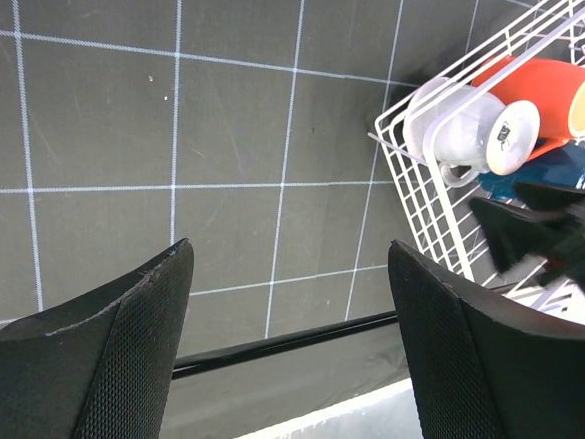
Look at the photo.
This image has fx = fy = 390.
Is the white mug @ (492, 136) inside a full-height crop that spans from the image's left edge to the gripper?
No.
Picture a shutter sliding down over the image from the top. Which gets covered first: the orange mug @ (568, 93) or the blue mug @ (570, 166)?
The orange mug.
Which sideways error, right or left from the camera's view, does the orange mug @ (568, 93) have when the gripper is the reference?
Right.
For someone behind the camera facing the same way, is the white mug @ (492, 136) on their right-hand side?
Yes.
